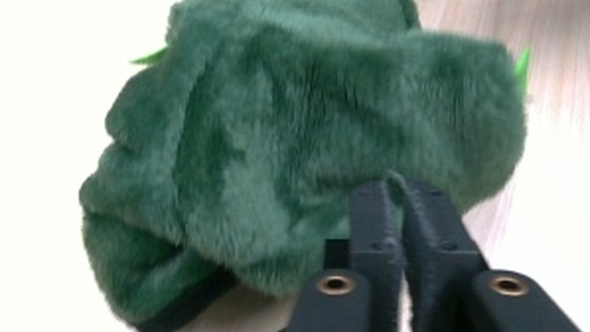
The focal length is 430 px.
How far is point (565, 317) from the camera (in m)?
0.064
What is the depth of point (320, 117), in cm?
13.6
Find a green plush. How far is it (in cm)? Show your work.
Pixel: (300, 95)
Edges: (85, 208), (447, 36)
Apparent span = sqrt((447 - 85)^2 + (208 - 36)^2) = 401 px
Real span ≈ 13.0 cm
Depth = focal length * real span / apparent span = 430 * 13.0 / 401 = 13.9 cm
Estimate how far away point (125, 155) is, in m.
0.134
